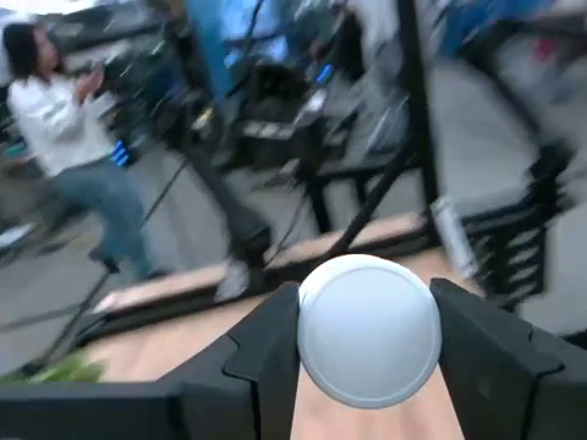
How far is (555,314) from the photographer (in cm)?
171.0

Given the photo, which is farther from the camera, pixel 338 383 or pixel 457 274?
pixel 457 274

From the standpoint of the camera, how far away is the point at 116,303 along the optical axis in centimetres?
90.9

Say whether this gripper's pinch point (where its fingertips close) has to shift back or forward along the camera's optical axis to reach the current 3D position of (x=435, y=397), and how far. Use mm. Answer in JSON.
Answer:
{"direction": "forward", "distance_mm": 375}

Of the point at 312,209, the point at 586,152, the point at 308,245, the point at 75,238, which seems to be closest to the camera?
the point at 308,245

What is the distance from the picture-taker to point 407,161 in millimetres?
728

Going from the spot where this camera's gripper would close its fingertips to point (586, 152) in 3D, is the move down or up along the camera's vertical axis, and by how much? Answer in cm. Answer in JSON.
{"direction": "up", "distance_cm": 60.5}

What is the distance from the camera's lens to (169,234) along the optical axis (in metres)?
3.840

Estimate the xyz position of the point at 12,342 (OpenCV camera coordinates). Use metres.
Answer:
(-1.900, 0.836, 2.813)

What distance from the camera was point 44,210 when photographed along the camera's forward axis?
16.065 feet

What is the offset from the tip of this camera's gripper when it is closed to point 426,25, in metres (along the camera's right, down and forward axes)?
(0.190, -0.327, 0.499)

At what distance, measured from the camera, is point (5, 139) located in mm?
4586

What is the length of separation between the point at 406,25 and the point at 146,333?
730 mm

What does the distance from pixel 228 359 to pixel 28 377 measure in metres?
0.577

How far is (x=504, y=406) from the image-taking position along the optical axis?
2.54 inches

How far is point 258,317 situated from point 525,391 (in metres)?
0.050

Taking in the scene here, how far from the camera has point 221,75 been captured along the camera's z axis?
1227 millimetres

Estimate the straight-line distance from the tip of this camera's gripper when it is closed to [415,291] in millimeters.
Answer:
17

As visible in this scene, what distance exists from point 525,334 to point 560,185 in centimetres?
84.9

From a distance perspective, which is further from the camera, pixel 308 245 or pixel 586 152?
pixel 586 152

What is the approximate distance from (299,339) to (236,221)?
0.674 meters

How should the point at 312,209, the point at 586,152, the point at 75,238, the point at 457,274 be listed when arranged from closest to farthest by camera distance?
the point at 457,274 → the point at 312,209 → the point at 586,152 → the point at 75,238

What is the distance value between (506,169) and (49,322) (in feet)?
12.223

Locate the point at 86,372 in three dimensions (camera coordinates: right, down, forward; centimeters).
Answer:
(-26.5, 19.5, 52.4)

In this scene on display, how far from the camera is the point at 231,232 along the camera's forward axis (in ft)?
2.482

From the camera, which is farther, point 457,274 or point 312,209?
point 312,209

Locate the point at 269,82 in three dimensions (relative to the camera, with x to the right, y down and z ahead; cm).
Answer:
(-3.1, -18.2, 52.9)
